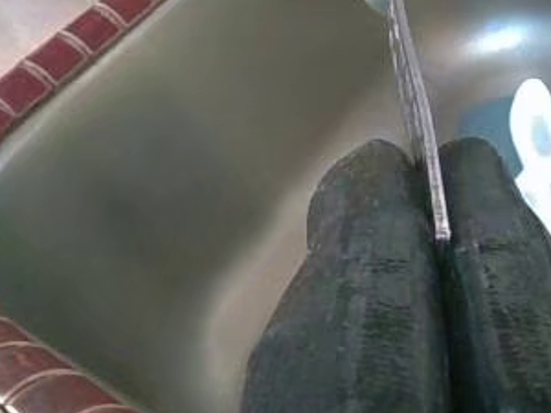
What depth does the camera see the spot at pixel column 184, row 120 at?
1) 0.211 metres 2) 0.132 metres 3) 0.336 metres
3
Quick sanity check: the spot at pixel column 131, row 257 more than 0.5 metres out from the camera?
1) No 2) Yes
1
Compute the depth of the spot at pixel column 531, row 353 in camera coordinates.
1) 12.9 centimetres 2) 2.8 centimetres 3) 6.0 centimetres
3
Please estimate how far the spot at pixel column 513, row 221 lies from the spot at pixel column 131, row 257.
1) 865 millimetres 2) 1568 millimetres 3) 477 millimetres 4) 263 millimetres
4
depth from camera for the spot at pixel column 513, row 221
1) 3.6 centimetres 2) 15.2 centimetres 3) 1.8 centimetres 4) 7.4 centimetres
4
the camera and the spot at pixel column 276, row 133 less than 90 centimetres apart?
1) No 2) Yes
2
